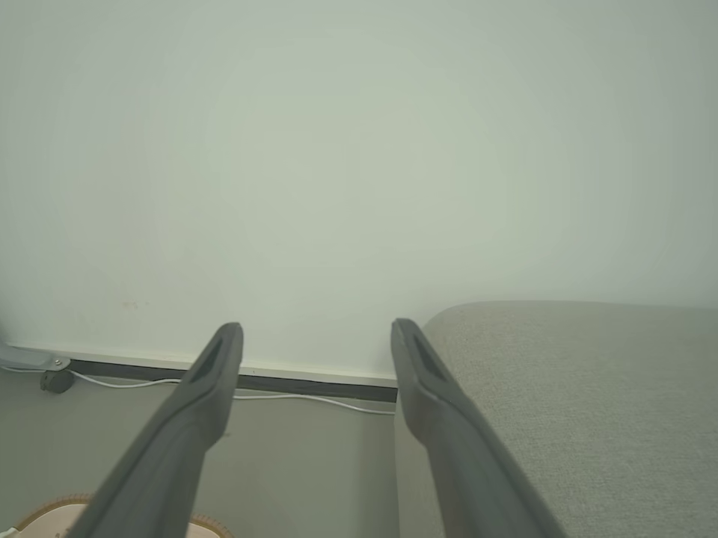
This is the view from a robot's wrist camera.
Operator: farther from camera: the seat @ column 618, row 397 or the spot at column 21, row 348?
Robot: The spot at column 21, row 348
